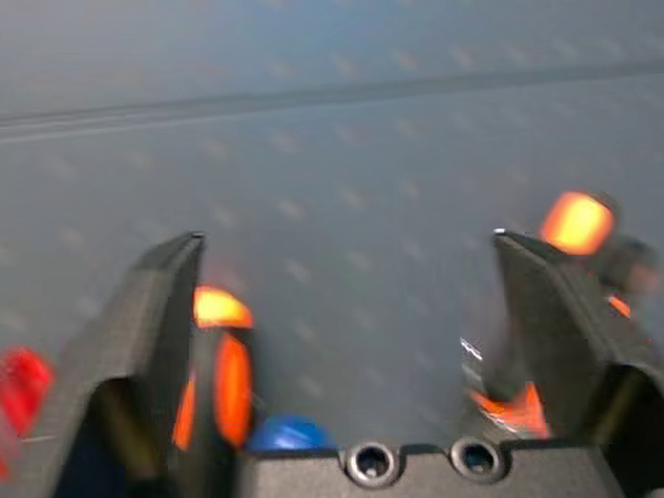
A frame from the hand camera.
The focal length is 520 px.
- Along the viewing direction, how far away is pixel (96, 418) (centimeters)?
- The camera is 7.3 cm from pixel (96, 418).
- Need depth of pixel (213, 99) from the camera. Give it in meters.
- I'd estimate 0.177 m.
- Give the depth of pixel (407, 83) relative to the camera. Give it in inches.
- About 7.3 in.
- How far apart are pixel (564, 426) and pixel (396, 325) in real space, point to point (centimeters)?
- I get 11.1 cm.
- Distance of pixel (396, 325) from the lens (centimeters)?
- It's roughly 20.4 cm from the lens.
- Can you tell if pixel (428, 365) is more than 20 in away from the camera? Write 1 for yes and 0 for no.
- 0
